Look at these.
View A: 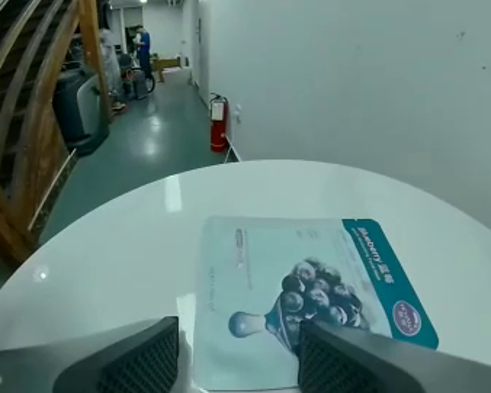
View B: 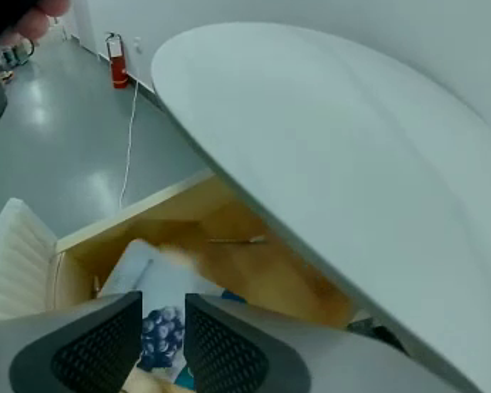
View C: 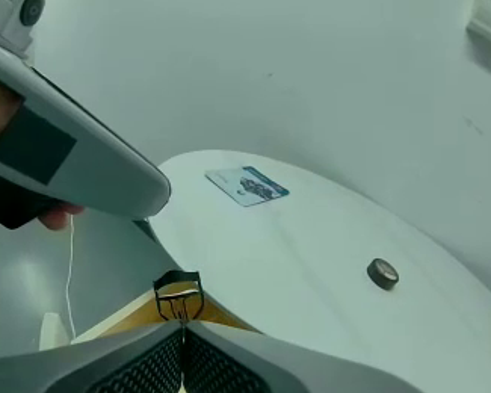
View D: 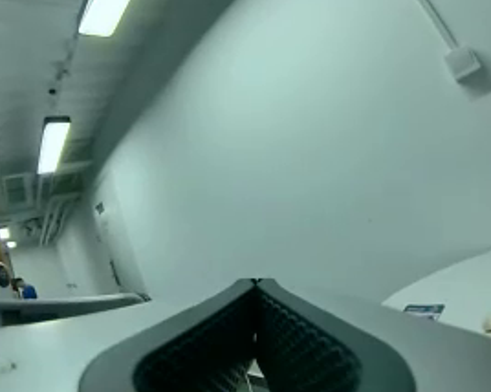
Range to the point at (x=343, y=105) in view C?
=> 24.5 inches.
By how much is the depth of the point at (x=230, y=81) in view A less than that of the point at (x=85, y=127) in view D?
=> 45.1 inches.
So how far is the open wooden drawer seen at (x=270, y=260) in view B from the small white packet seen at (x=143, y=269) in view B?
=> 7.0 inches.
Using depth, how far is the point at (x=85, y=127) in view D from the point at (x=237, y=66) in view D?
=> 86.7 inches.
